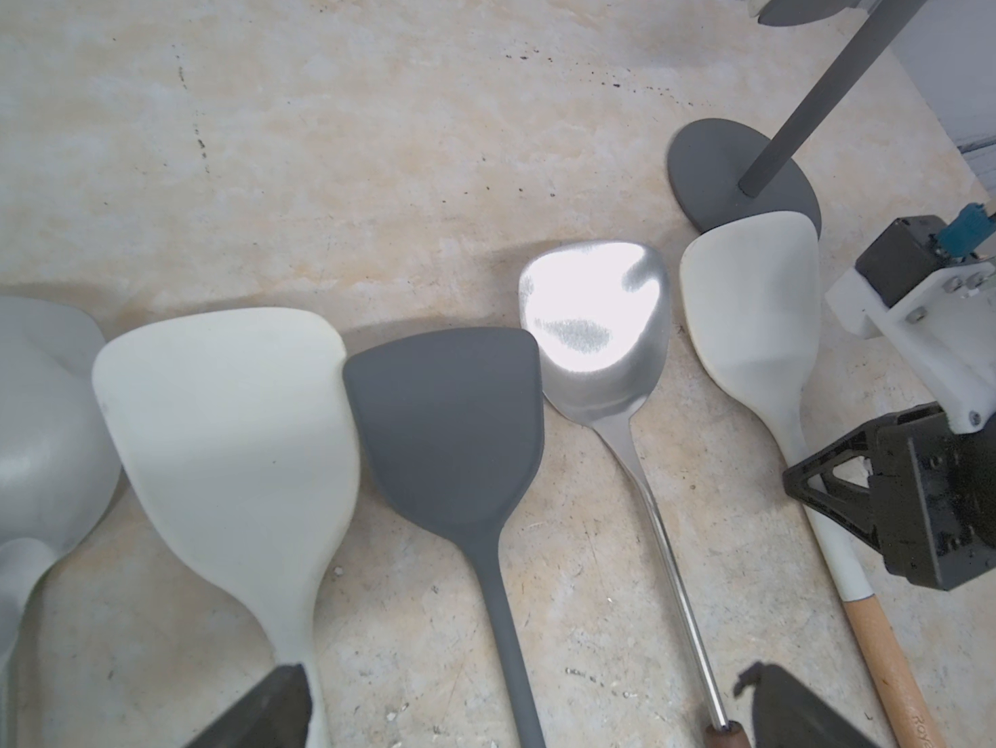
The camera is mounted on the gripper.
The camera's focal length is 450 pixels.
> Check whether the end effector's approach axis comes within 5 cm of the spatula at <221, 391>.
no
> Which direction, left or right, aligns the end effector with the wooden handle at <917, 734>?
Easy: right.
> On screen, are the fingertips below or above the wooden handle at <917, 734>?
The fingertips appear above the wooden handle at <917, 734> in the image.
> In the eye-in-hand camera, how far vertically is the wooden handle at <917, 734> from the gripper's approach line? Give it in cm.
The wooden handle at <917, 734> is 16.2 cm down.
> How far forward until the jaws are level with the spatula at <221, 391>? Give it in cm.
I'd say 10.4 cm.
